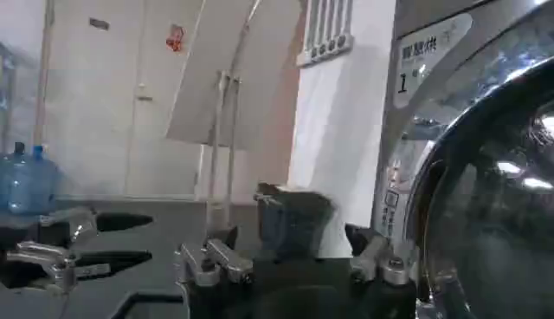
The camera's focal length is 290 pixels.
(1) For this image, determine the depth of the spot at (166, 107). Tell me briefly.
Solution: About 3.08 m.
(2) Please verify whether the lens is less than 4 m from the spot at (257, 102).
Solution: yes
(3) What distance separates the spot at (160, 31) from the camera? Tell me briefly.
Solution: It's 3.00 m away.
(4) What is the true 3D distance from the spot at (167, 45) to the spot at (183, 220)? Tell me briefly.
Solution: I'd say 1.88 m.
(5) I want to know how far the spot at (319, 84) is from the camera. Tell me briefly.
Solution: Its depth is about 2.05 m.
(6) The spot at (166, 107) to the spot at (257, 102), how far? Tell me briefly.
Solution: 1.82 m
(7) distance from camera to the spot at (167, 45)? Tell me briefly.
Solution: It's about 3.04 m away.
